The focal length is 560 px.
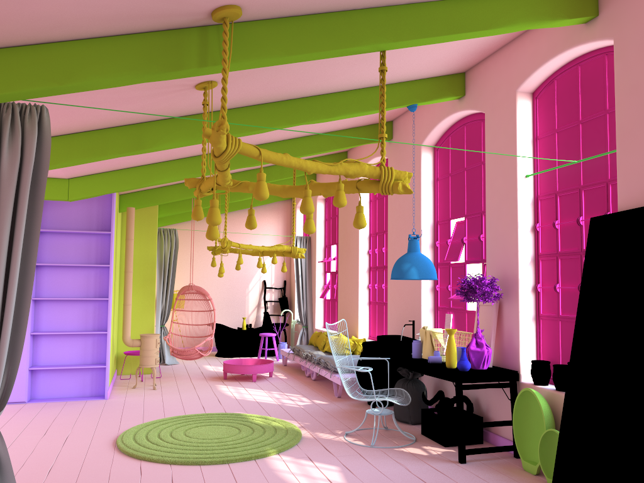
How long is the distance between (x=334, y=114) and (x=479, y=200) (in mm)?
2001

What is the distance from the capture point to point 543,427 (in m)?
5.01

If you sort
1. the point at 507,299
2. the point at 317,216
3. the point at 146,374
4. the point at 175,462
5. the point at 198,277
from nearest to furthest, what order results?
the point at 175,462 < the point at 507,299 < the point at 146,374 < the point at 317,216 < the point at 198,277

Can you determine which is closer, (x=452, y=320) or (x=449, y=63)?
(x=449, y=63)

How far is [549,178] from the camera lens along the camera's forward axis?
540cm

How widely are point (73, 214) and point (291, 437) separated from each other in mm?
4645

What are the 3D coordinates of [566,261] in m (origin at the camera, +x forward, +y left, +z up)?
(5.15, -2.26, -0.13)

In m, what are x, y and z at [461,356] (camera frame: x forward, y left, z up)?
(5.35, -1.34, -1.04)

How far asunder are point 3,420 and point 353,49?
19.1 ft

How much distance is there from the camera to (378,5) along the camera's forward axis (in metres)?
3.96

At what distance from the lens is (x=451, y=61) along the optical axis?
5905mm

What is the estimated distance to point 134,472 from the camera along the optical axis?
4778mm

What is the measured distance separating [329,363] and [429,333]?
2.71 m

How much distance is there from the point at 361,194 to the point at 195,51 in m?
6.37

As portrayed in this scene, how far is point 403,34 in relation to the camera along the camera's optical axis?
4031 millimetres

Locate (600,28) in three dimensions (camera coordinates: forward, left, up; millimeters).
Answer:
(4552, -2276, 1790)

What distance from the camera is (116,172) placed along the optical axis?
723 centimetres

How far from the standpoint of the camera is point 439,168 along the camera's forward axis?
7.49 metres

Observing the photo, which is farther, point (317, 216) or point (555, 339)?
point (317, 216)

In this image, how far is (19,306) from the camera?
3.53 m

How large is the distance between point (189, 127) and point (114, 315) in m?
4.57

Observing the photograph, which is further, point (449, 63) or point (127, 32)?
point (449, 63)

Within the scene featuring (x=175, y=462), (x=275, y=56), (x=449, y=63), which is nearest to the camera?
(x=275, y=56)
